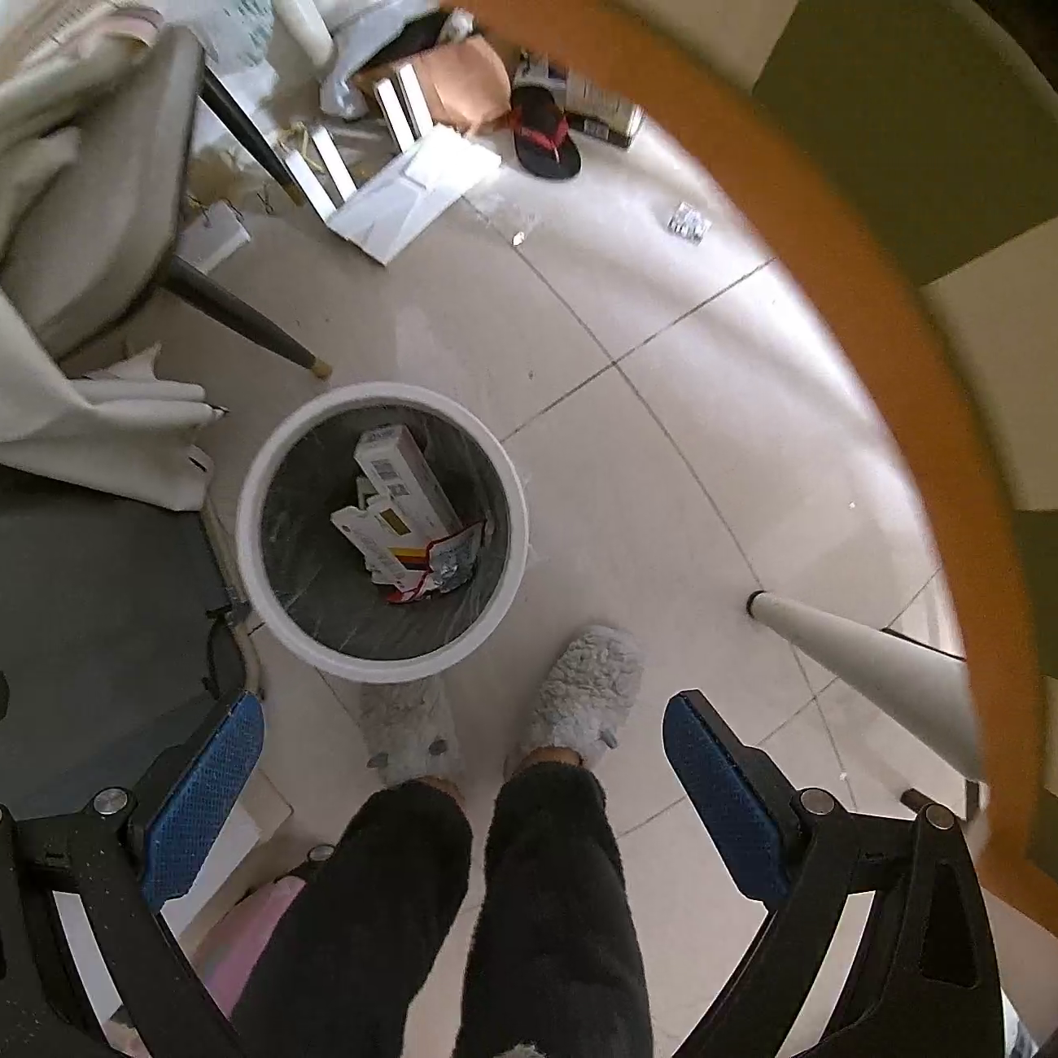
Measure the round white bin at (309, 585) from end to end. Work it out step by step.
Physical span ~ 25.0 cm
Endpoints: (382, 382), (382, 683)
Span in pixels = 683 - 382 = 301 px
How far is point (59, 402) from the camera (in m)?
0.304
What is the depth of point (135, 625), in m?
0.499
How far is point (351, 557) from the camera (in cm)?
59.0
